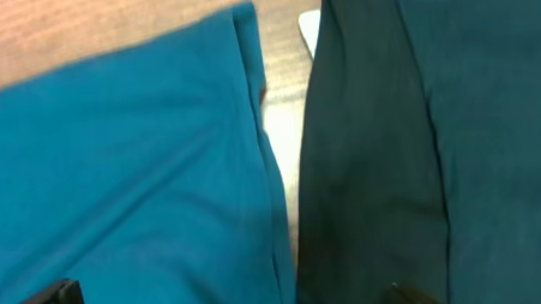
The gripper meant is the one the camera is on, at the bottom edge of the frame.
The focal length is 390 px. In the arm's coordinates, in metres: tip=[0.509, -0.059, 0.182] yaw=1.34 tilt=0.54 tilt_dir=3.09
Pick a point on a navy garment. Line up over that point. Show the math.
Navy garment: at (509, 4)
Where the gripper would land: (257, 234)
Offset right in the image ≈ 0.165 m
Offset up in the image ≈ 0.152 m
Image right, in the arm's axes = (cos(yaw), sin(yaw)) = (cos(1.34), sin(1.34)) = (0.229, 0.973)
Image up, in the arm's axes = (-sin(yaw), cos(yaw)) = (-0.973, 0.229)
Move = offset right × image right + offset up × image up = 0.165 × (0.229, 0.973) + 0.152 × (-0.973, 0.229) = (-0.110, 0.195) m
Goal = tip + move = (0.509, -0.059) + (-0.110, 0.195) = (0.399, 0.136) m
Length of the move = √((-0.110)² + 0.195²) = 0.224 m
Lined up already (within 0.02 m)? 0.224 ≥ 0.02, so no
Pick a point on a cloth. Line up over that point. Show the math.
Cloth: at (372, 214)
Where the gripper would land: (257, 234)
Offset right in the image ≈ 0.078 m
Offset up in the image ≈ 0.015 m
Image right, in the arm's axes = (cos(yaw), sin(yaw)) = (cos(1.34), sin(1.34)) = (0.229, 0.973)
Image up, in the arm's axes = (-sin(yaw), cos(yaw)) = (-0.973, 0.229)
Move = offset right × image right + offset up × image up = 0.078 × (0.229, 0.973) + 0.015 × (-0.973, 0.229) = (0.003, 0.079) m
Goal = tip + move = (0.509, -0.059) + (0.003, 0.079) = (0.512, 0.020) m
Length of the move = √(0.003² + 0.079²) = 0.079 m
Lined up already (within 0.02 m)? 0.079 ≥ 0.02, so no
